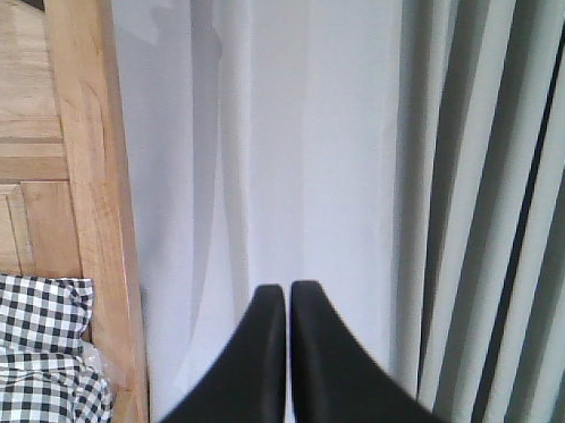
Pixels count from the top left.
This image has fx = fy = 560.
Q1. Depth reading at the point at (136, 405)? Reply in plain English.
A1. In camera coordinates, the point at (136, 405) has a depth of 880 mm.

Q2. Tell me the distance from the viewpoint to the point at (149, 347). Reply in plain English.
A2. The camera sees the point at (149, 347) at a depth of 915 mm.

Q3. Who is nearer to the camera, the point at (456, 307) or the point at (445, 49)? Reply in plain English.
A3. In the depth comparison of the point at (456, 307) and the point at (445, 49), the closer one is the point at (445, 49).

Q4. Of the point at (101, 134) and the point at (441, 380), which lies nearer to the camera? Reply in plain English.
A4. Of the two, the point at (101, 134) and the point at (441, 380), the one nearest the camera is the point at (101, 134).

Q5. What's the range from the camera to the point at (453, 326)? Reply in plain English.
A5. The estimated depth of the point at (453, 326) from the camera is 1130 mm.

